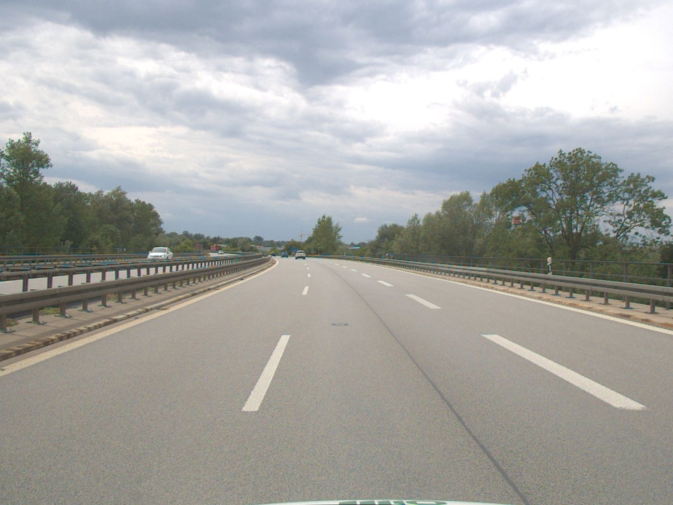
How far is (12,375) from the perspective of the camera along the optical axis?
8433mm

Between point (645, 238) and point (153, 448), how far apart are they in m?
69.6

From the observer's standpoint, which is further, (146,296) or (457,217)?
(457,217)

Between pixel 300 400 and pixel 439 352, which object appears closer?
pixel 300 400

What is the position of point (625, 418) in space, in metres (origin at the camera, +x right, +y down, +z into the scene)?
(2.59, 1.42, 6.03)

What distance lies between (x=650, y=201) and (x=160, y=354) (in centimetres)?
6452

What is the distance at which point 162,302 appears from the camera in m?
19.2

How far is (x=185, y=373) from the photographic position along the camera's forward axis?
8.46 meters

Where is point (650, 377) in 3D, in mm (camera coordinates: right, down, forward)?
(3723, 1408, 7936)

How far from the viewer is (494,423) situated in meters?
5.89

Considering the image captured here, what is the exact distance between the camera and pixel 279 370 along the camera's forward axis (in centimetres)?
870

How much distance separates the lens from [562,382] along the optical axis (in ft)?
25.1

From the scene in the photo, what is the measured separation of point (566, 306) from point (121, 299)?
11887mm

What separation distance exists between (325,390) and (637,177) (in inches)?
2391

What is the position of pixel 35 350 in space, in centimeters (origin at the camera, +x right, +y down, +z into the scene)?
(-458, 142, 1048)

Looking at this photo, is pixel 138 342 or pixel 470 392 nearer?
pixel 470 392

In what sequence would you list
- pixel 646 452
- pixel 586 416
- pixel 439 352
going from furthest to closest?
1. pixel 439 352
2. pixel 586 416
3. pixel 646 452

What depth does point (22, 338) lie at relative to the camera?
10.9 m

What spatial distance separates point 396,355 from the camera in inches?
388

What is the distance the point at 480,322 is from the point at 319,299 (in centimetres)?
783

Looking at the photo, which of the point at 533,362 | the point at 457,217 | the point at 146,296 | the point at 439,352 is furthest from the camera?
the point at 457,217

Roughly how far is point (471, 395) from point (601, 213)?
6072cm

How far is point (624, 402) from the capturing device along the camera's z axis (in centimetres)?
665
